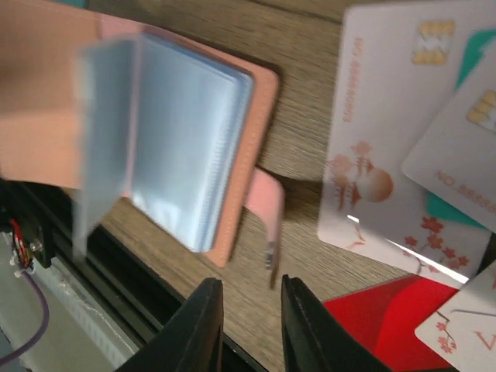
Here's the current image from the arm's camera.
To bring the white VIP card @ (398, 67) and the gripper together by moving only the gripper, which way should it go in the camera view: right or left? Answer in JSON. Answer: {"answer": "right"}
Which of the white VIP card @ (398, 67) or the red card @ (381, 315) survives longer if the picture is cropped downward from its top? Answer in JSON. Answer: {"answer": "the red card"}
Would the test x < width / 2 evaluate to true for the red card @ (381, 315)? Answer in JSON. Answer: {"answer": "no"}
